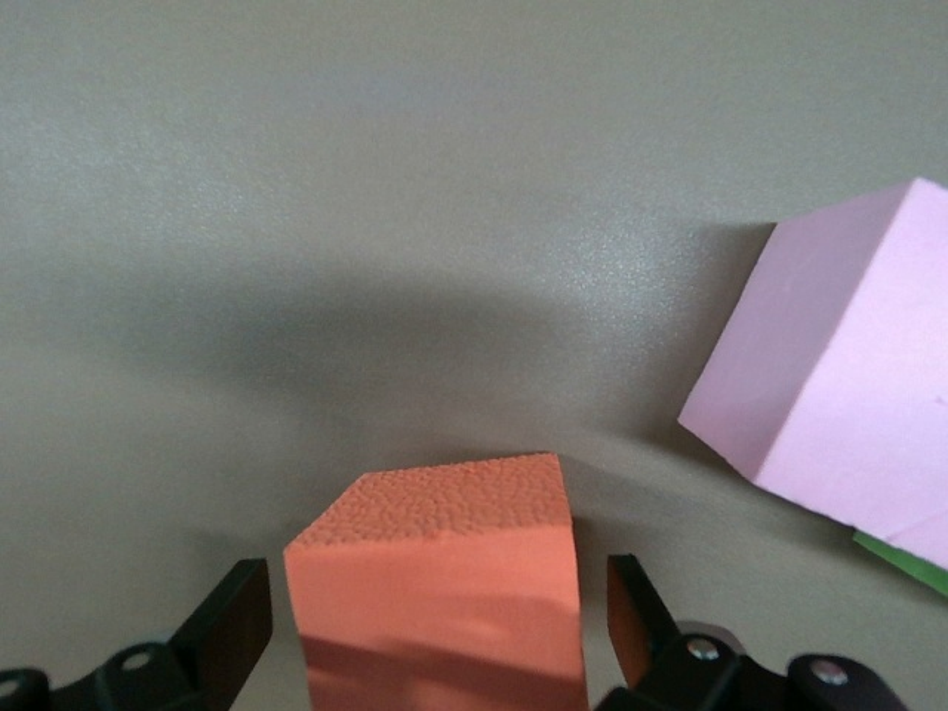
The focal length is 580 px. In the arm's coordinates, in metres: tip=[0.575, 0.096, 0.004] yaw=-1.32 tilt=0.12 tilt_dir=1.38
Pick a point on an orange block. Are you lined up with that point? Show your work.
Orange block: pixel (437, 557)
Going straight down, the gripper lands at: (439, 566)
Offset right in the picture ~ 0.009 m
Offset up in the picture ~ 0.027 m
Picture right, in the arm's axes = (cos(yaw), sin(yaw)) = (cos(-1.32), sin(-1.32)) = (0.248, -0.969)
Picture up, in the arm's axes = (-sin(yaw), cos(yaw)) = (0.969, 0.248)
Move = offset right * picture right + offset up * picture up = 0.009 * (0.248, -0.969) + 0.027 * (0.969, 0.248) = (0.028, -0.002) m
Goal = tip + move = (0.575, 0.096) + (0.028, -0.002) = (0.603, 0.094) m
Length of the move = sqrt(0.028**2 + (-0.002)**2) = 0.028 m
Lined up (within 0.02 m)? 0.028 >= 0.02, so no
